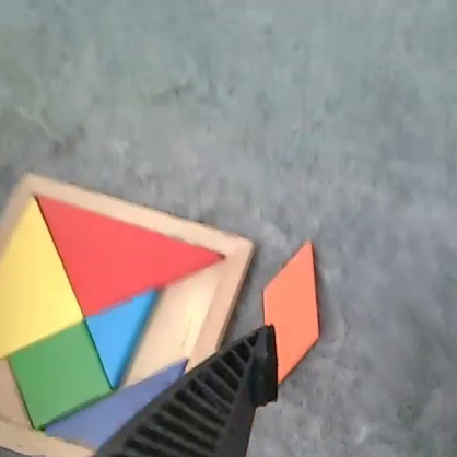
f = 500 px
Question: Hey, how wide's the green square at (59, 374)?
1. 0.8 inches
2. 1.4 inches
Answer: 2

